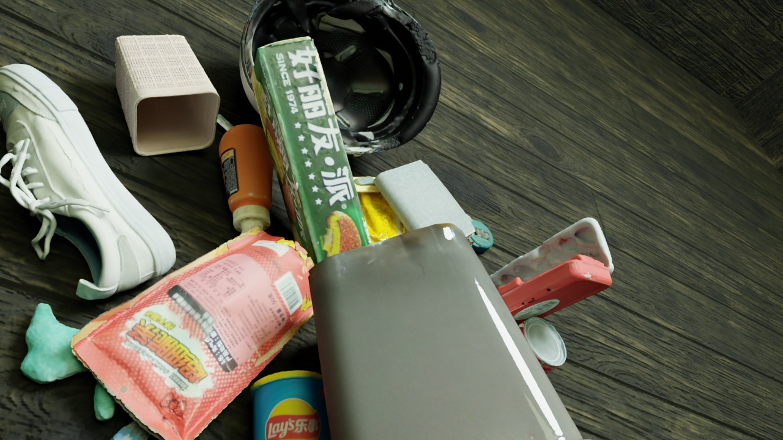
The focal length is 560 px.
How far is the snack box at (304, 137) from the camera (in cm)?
61.5
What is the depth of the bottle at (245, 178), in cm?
65.5
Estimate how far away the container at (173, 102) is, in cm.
64.2
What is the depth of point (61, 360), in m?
0.44
